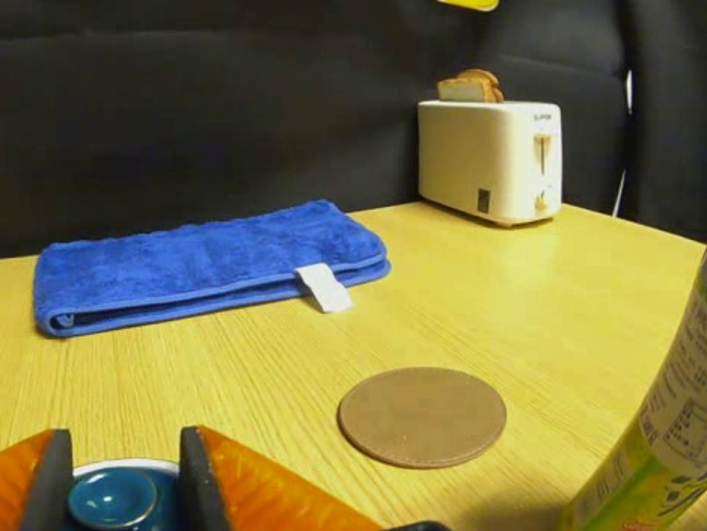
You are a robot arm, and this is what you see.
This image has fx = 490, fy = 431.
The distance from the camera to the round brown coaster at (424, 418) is 0.258 meters.
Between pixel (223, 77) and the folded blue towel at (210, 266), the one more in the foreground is the folded blue towel at (210, 266).
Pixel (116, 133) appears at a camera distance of 0.467 meters.
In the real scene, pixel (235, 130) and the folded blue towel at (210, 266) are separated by 0.219 meters, point to point.
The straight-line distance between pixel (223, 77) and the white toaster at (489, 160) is 0.361 meters.
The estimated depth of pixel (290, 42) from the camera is 0.528 meters.
